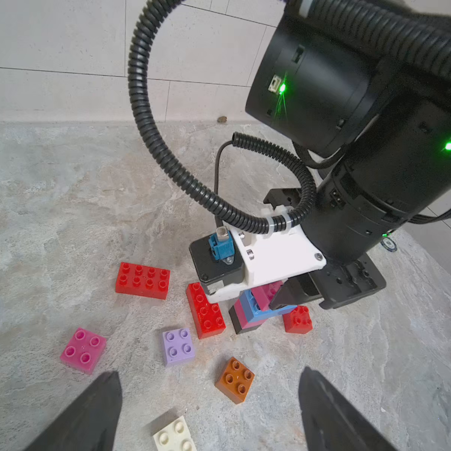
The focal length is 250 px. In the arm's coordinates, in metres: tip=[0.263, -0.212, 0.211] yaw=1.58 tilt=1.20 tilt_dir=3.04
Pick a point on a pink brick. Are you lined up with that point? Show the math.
Pink brick: at (85, 348)
Going straight down, the gripper lands at: (155, 432)
Gap right in the picture ~ -0.077 m
Gap up in the picture ~ 0.061 m
Picture right, in the arm's axes = (cos(yaw), sin(yaw)) = (cos(1.58), sin(1.58)) = (-0.009, 1.000)
Picture up, in the arm's axes = (-sin(yaw), cos(yaw)) = (-1.000, -0.009)
Move = gap right * picture right + gap up * picture up = -0.077 * (-0.009, 1.000) + 0.061 * (-1.000, -0.009) = (-0.060, -0.078) m
Target = tip + move = (0.263, -0.212) + (-0.060, -0.078) = (0.203, -0.290) m
Length of the move = sqrt((-0.060)**2 + (-0.078)**2) = 0.098 m
Lined up (within 0.02 m)? 0.098 >= 0.02, so no
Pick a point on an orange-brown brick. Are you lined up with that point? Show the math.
Orange-brown brick: at (233, 384)
Going straight down, the gripper lands at: (155, 432)
Gap right in the picture ~ 0.076 m
Gap up in the picture ~ 0.040 m
Picture right, in the arm's axes = (cos(yaw), sin(yaw)) = (cos(1.58), sin(1.58)) = (-0.009, 1.000)
Picture up, in the arm's axes = (-sin(yaw), cos(yaw)) = (-1.000, -0.009)
Move = gap right * picture right + gap up * picture up = 0.076 * (-0.009, 1.000) + 0.040 * (-1.000, -0.009) = (-0.041, 0.076) m
Target = tip + move = (0.263, -0.212) + (-0.041, 0.076) = (0.222, -0.136) m
Length of the move = sqrt((-0.041)**2 + 0.076**2) = 0.086 m
Lined up (within 0.02 m)? 0.086 >= 0.02, so no
